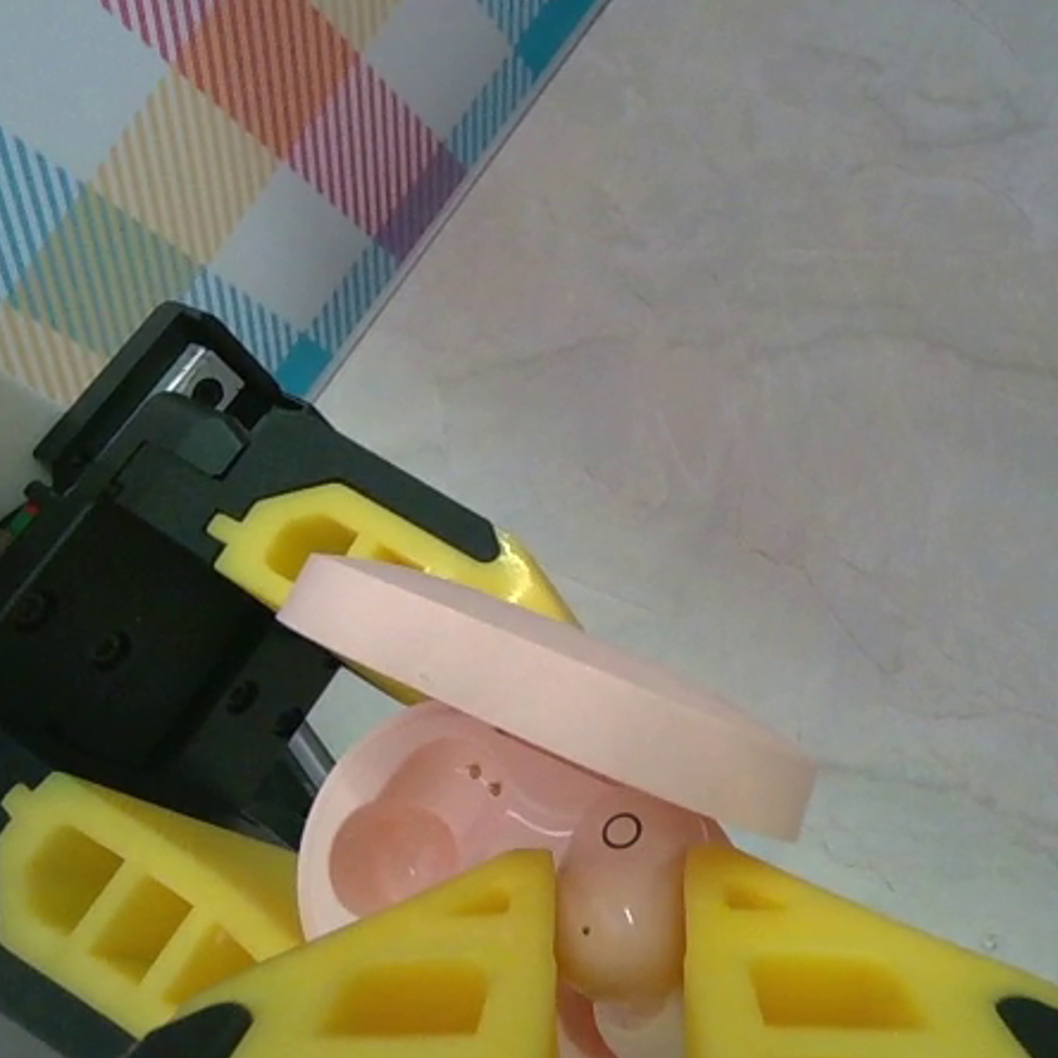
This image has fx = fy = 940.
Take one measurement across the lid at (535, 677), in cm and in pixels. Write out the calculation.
Physical span ~ 5.4 cm
Edges: (304, 572), (807, 801)
Span in pixels = sqrt((807 - 304)**2 + (801 - 572)**2) = 553 px
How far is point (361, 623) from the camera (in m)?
0.088
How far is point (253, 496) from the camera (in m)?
0.131
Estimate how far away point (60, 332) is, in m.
0.587
